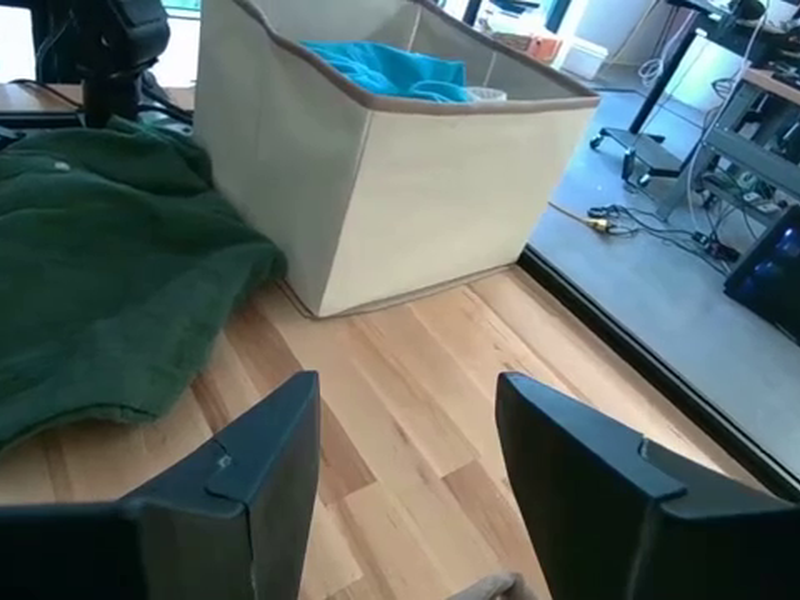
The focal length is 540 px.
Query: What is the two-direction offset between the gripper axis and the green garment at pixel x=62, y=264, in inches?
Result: Move 9.8 inches left and 2.5 inches down.
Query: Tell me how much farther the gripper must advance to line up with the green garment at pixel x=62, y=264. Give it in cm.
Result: 30.7 centimeters.
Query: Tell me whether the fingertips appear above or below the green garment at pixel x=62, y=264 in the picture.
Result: In the picture, the fingertips are below the green garment at pixel x=62, y=264.
